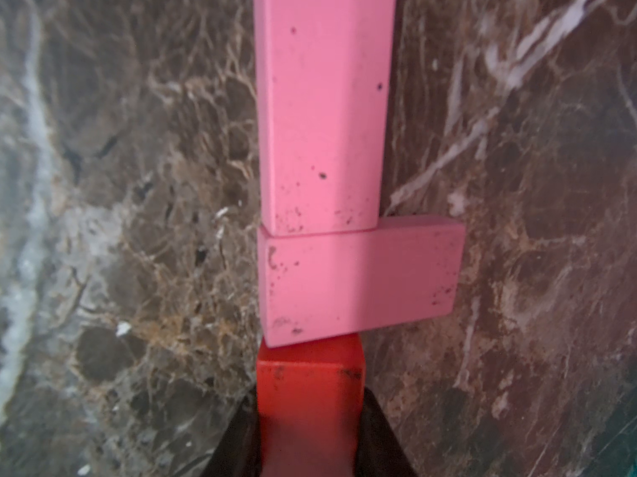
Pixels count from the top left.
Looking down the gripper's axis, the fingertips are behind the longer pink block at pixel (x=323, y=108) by 0.3 inches.
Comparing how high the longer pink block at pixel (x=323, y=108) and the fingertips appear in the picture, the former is higher.
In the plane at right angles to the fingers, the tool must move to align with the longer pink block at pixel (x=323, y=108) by 0.1 inches right and 3.3 inches up.
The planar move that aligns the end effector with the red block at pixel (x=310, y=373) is 0.0 inches right and 1.0 inches up.
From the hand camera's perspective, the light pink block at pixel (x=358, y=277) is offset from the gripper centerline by 1.7 inches up.
